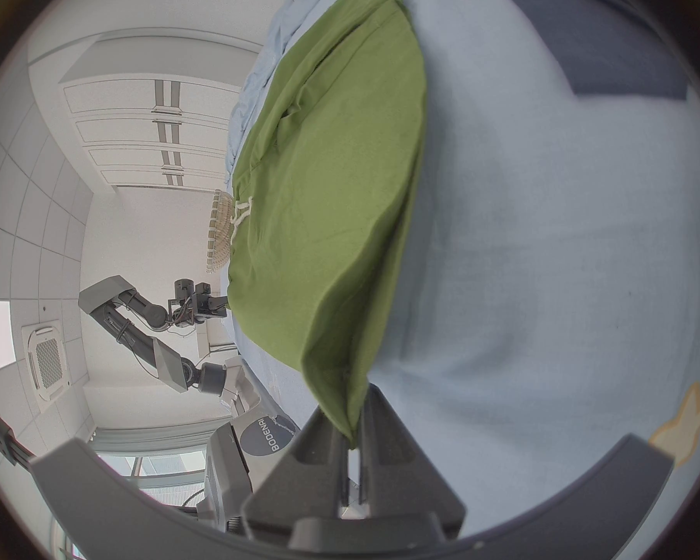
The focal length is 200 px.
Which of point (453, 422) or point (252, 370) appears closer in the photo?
point (453, 422)

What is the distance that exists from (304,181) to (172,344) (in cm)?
354.5

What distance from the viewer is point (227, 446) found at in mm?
189

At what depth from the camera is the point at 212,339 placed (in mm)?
2861

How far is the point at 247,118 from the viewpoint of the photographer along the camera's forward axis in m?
0.671

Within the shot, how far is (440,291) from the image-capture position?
0.249 feet

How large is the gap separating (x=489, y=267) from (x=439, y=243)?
2.2 cm

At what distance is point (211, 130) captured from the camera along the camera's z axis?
116.7 centimetres

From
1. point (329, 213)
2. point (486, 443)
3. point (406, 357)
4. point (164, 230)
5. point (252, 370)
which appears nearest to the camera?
point (486, 443)

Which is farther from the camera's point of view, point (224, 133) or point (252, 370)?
point (224, 133)

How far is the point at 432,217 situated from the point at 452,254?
19 mm

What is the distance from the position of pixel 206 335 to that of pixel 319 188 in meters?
3.556

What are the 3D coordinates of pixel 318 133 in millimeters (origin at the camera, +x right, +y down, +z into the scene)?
(-24, -114, 135)

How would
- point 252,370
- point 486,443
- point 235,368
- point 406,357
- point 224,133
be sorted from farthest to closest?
point 224,133 → point 235,368 → point 252,370 → point 406,357 → point 486,443

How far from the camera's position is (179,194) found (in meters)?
1.975

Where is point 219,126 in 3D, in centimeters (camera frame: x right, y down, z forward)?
(-101.6, -120.6, 115.8)

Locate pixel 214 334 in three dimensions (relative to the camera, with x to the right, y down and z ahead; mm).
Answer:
(-2288, 919, 2918)

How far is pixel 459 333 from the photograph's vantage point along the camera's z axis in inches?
2.70

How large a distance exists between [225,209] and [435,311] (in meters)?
0.585

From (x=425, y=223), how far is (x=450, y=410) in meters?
0.078

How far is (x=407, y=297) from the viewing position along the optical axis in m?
0.090

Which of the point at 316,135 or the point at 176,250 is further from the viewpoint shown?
the point at 176,250

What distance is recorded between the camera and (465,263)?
67 millimetres
